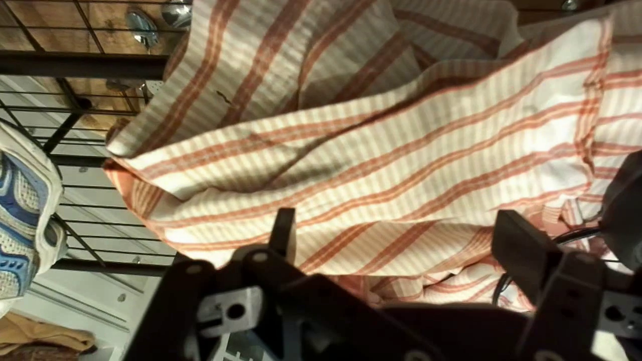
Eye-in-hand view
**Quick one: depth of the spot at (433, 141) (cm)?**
20.3

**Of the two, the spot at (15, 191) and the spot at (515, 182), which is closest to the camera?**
spot at (515, 182)

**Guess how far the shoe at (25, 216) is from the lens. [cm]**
29.0

